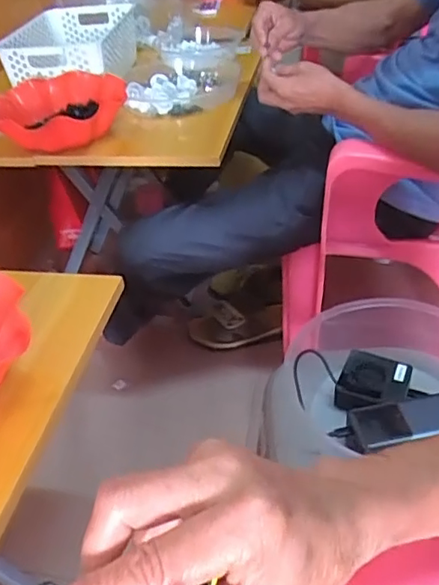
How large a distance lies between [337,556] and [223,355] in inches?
37.56

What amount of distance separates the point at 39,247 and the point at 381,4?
3.427ft

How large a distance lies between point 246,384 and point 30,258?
2.574ft

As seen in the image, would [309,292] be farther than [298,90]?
Yes

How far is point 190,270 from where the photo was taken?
870mm

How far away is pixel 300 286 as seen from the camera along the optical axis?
102.2cm

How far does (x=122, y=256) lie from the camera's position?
836mm

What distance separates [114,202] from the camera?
1.135m

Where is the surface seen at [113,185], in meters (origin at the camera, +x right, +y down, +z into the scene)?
(-0.217, -0.221, 1.113)

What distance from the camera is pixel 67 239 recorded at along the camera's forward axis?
1.532m

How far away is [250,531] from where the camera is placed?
0.192 meters

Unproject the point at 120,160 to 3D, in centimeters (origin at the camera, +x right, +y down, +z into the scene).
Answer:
(-15.2, -20.3, 83.3)

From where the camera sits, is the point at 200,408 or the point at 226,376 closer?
the point at 200,408

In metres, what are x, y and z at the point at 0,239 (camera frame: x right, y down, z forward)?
(-0.597, -0.147, 1.483)

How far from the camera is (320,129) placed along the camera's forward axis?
3.102 feet

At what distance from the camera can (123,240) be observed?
82.5 centimetres

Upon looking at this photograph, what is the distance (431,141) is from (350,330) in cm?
27.6

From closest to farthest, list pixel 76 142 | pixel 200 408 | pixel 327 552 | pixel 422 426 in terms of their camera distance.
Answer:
pixel 327 552
pixel 422 426
pixel 76 142
pixel 200 408

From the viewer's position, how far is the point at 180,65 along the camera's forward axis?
1087 mm

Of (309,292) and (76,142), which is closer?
(76,142)

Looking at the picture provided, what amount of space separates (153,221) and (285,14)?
41.0 cm

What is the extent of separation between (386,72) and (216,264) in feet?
1.405

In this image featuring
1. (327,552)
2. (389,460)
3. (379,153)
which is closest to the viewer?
(327,552)
